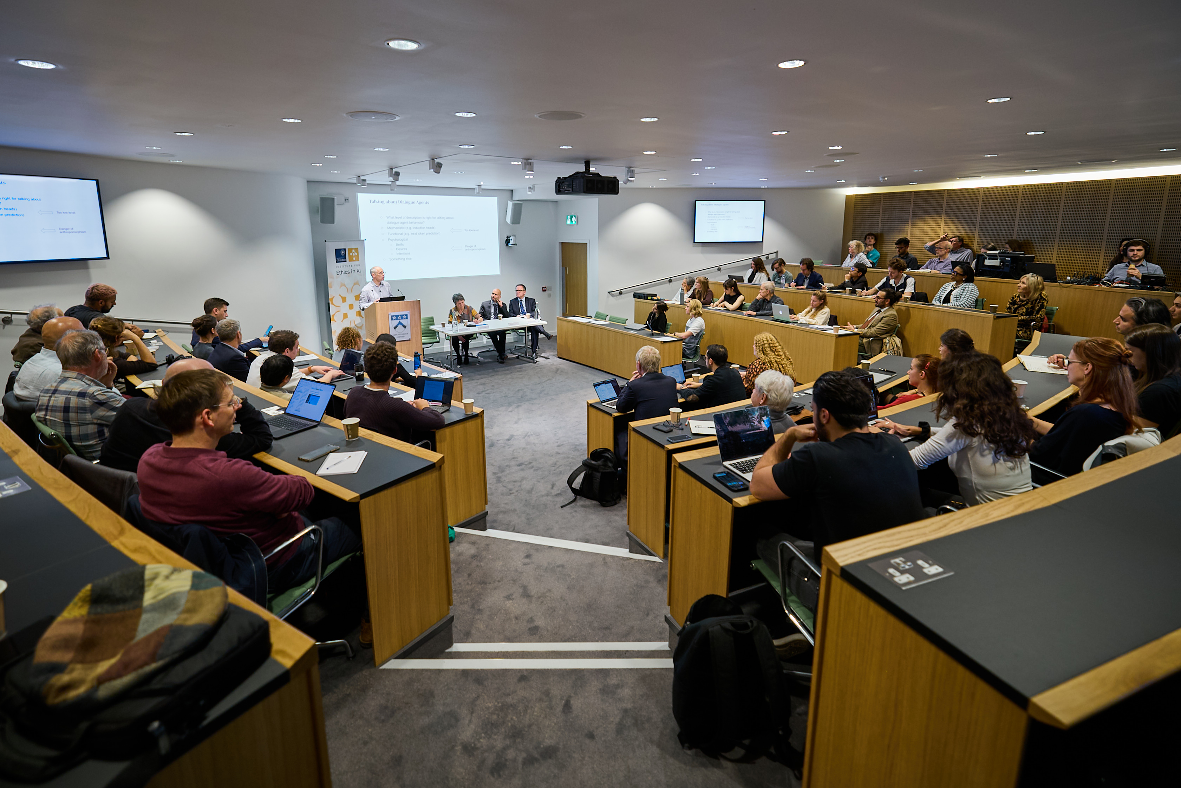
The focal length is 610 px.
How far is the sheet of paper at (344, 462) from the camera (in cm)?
293.6
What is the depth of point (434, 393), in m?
4.39
